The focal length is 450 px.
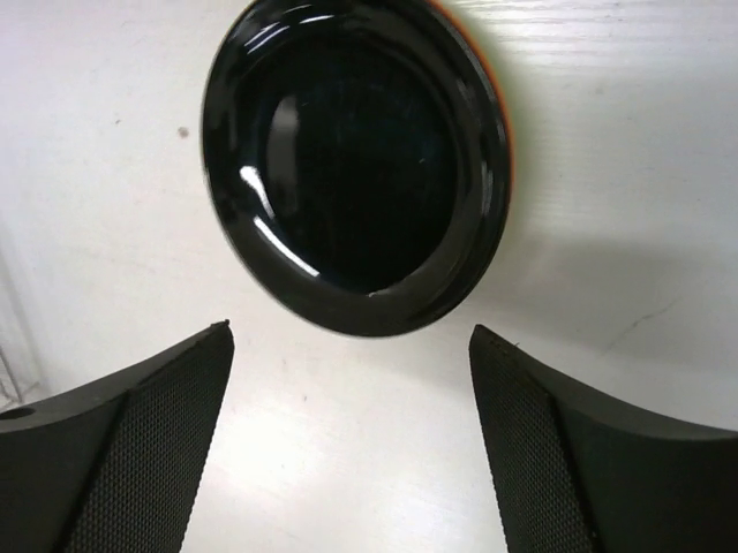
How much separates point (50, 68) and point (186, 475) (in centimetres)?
30.2

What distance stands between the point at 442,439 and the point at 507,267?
0.376 feet

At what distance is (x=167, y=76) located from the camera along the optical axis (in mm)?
246

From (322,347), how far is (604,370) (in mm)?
153

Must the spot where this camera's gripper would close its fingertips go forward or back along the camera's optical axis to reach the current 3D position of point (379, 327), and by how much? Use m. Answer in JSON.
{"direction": "forward", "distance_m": 0.061}

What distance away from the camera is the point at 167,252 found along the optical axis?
306 mm

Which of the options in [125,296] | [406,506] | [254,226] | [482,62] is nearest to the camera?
[482,62]

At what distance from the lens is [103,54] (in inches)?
10.31

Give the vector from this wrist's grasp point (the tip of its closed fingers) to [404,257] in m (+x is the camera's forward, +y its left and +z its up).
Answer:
(0.049, -0.022, 0.028)

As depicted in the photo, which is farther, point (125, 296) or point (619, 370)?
point (125, 296)

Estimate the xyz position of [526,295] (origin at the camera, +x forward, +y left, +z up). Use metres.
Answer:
(0.202, -0.070, -0.005)

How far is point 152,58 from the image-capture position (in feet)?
0.806

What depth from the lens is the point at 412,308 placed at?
199 millimetres

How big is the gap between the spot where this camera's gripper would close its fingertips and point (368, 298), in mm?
64

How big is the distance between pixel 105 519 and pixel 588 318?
0.601 ft

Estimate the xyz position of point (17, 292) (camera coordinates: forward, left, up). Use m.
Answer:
(0.436, 0.344, -0.008)

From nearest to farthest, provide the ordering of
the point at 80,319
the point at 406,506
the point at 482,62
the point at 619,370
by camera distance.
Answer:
1. the point at 482,62
2. the point at 619,370
3. the point at 406,506
4. the point at 80,319

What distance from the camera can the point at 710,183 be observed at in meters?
0.155

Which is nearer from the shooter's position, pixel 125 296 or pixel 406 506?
pixel 406 506

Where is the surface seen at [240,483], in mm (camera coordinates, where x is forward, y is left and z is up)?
(384, 110, -171)

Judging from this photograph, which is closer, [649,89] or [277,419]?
[649,89]

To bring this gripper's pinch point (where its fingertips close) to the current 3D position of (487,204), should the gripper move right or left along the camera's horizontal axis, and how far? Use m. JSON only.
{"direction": "right", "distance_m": 0.049}

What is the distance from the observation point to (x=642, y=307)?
181 millimetres

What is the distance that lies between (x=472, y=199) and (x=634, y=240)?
0.216ft

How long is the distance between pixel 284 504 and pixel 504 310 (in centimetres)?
26.3

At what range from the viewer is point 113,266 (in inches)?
13.51

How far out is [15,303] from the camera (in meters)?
0.450
